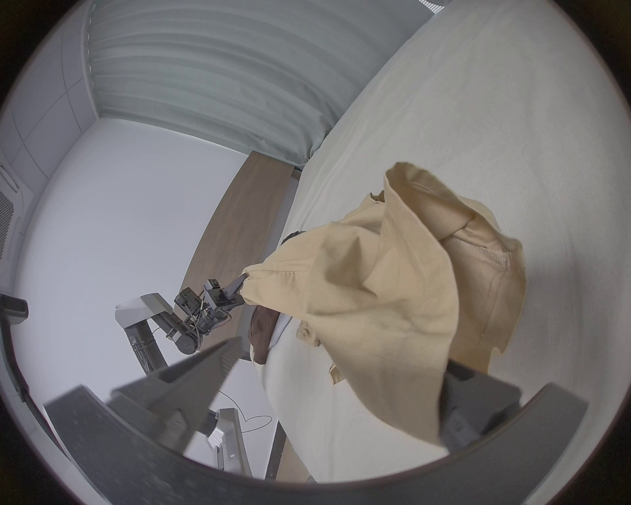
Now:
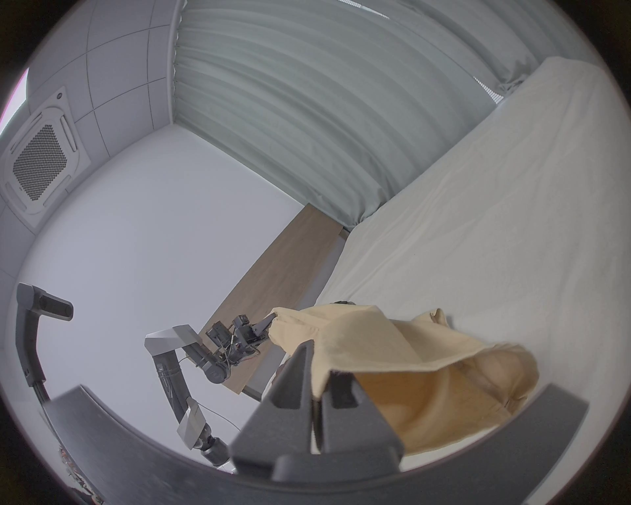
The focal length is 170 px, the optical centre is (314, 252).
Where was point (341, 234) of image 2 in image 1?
[293, 175]
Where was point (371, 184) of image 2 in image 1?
[311, 113]
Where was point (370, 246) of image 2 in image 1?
[318, 173]
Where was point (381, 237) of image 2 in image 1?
[327, 160]
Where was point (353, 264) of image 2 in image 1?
[305, 196]
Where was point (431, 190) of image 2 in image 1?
[369, 98]
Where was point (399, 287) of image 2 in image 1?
[342, 194]
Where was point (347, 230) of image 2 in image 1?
[299, 169]
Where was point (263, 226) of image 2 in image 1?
[210, 186]
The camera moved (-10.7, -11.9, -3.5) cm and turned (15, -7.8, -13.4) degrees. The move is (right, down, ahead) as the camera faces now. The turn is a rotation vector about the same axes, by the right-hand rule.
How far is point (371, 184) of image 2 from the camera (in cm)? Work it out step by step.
In image 1: (311, 113)
Lens distortion: too large to triangulate
Depth ~ 113.0 cm
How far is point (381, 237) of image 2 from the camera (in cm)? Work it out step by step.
In image 1: (327, 160)
Lens distortion: too large to triangulate
Depth ~ 86.7 cm
